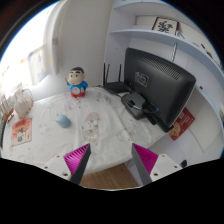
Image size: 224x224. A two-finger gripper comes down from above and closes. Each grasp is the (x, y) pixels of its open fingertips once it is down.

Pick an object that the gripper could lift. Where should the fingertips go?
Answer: [[56, 125], [69, 117]]

